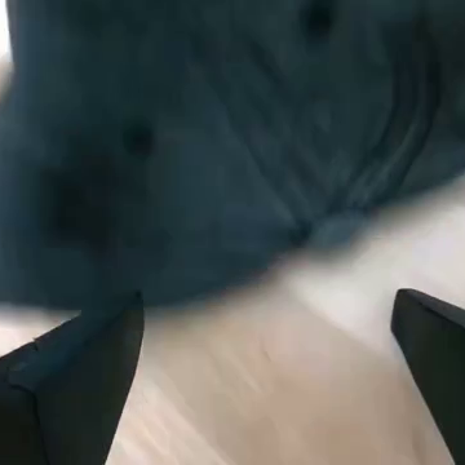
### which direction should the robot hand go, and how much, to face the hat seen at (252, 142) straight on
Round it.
0 cm to the left and 4 cm up

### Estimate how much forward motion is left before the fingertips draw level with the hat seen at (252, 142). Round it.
About 3 cm

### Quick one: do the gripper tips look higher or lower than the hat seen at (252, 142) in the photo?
Lower

